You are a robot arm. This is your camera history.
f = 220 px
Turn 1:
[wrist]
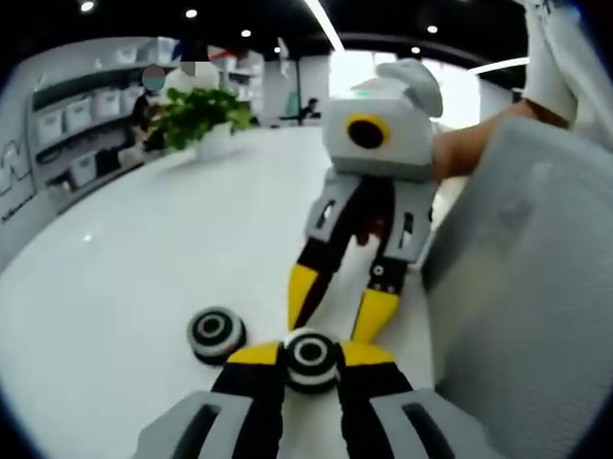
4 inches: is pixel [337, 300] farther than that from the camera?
Yes.
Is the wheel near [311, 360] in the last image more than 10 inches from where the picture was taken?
No.
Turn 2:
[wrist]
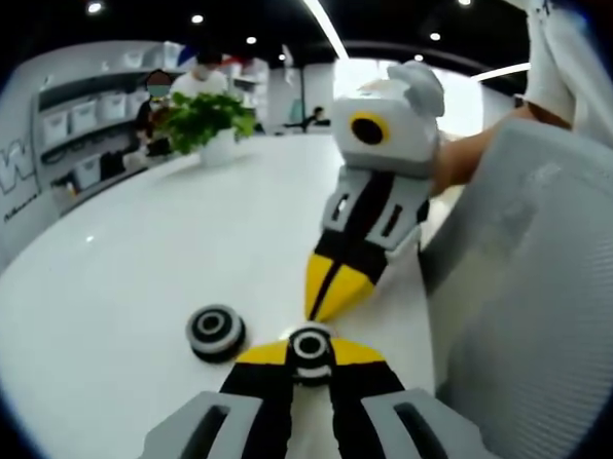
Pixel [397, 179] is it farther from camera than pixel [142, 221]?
No.
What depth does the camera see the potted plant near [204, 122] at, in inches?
Approx. 23.5 inches.
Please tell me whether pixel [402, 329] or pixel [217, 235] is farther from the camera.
Pixel [217, 235].
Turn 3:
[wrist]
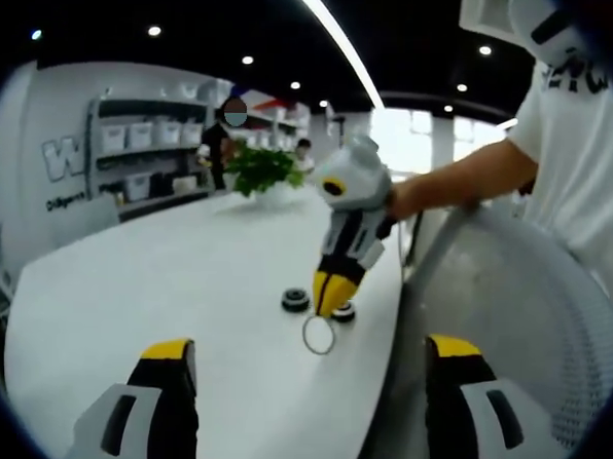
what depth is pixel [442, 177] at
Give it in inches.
Approx. 10.8 inches.
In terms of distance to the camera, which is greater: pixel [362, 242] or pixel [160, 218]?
Pixel [160, 218].
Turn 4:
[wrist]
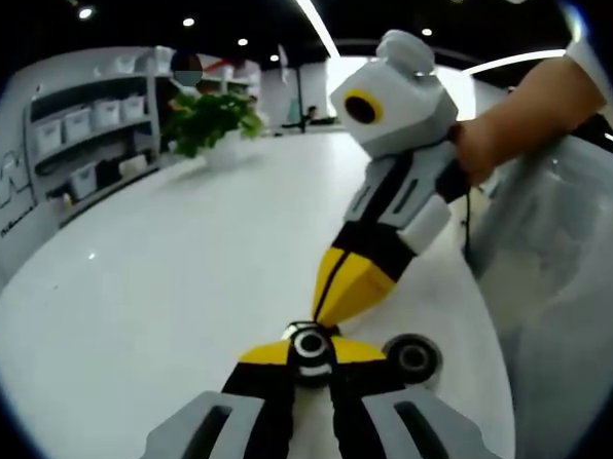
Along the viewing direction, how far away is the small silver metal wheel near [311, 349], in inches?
Approx. 4.7 inches.
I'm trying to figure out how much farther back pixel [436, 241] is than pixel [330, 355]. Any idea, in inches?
Approx. 5.1 inches.
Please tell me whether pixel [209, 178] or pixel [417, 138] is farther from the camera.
Pixel [209, 178].
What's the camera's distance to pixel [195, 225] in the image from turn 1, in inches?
Approx. 11.7 inches.
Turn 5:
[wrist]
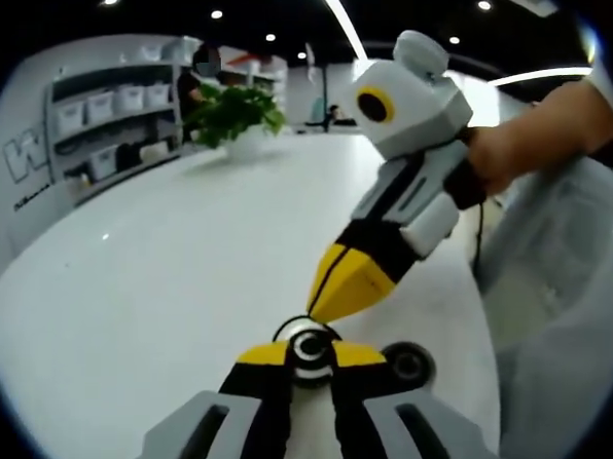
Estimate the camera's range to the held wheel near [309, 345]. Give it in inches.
Approx. 4.7 inches.
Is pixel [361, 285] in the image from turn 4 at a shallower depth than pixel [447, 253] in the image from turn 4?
Yes.
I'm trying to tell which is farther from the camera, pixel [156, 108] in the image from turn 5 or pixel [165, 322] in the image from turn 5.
Pixel [156, 108] in the image from turn 5.
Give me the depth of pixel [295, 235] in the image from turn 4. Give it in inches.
Approx. 10.7 inches.
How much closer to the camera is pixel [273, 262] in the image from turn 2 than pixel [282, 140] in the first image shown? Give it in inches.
30.5 inches.
